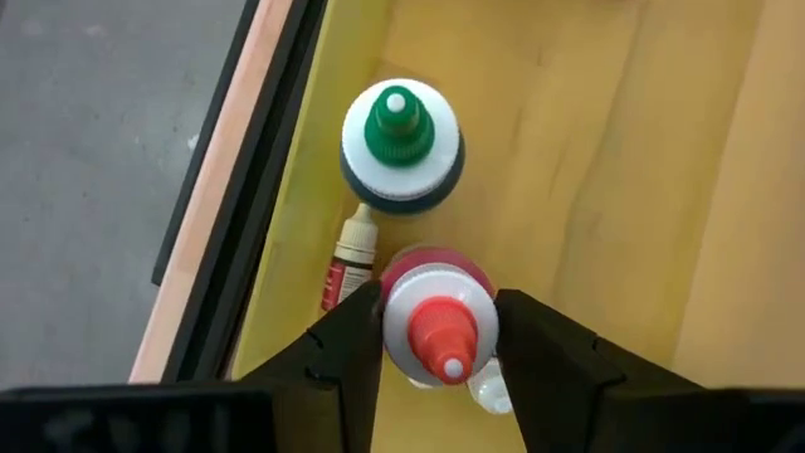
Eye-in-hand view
**With focus locked on the green cap near [403, 139], does the tiny bottle near [349, 257] sit in front of the focus or behind the focus?
A. in front of the focus
B. behind the focus**
B

**Would the camera flash's light be stronger by the time it reached the tiny bottle near [349, 257] than at the green cap near [403, 139]?
A. no
B. yes**
A

